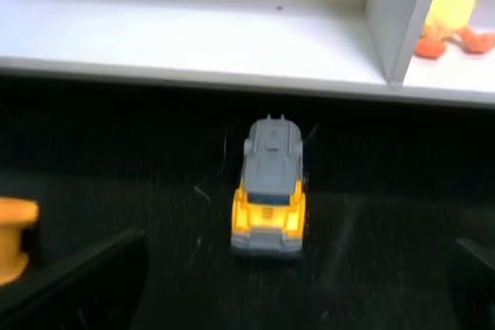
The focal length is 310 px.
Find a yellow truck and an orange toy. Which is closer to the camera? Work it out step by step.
Yellow truck: pixel (270, 196), depth ~ 23.2 cm
Orange toy: pixel (9, 214), depth ~ 20.8 cm
Compare the depths: 20.8 < 23.2
Closer to the camera: orange toy
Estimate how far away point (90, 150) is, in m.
0.34
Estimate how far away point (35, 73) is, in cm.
29.3
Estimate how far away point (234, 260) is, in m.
0.26
